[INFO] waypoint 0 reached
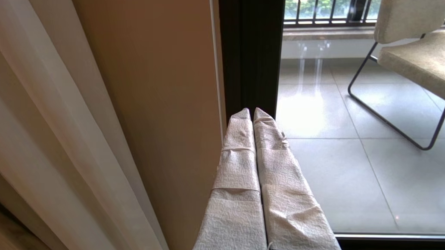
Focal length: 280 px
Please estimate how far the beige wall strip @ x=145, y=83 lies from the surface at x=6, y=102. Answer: Approximately 0.206 metres
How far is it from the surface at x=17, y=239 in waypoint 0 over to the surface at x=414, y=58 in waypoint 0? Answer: Approximately 1.819 metres
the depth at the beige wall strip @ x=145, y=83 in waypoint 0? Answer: Approximately 0.498 metres
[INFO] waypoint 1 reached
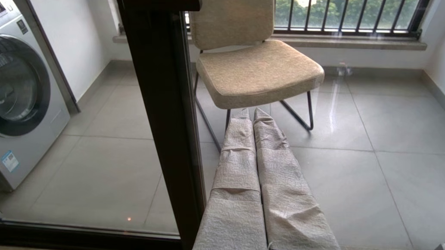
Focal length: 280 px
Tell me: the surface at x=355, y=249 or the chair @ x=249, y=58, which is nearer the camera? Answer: The surface at x=355, y=249
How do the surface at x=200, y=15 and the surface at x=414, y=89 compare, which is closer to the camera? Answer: The surface at x=200, y=15
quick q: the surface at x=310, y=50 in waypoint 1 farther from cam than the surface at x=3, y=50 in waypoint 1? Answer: Yes
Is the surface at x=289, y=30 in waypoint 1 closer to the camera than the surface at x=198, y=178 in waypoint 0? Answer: No
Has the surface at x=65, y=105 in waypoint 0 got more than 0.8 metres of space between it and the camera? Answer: No
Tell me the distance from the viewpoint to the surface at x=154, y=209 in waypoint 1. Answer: Approximately 1.342 metres
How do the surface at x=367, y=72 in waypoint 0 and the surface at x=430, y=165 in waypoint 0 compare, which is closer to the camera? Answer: The surface at x=430, y=165 in waypoint 0
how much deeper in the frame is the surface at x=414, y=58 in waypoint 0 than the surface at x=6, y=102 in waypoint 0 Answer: Approximately 1.166 metres
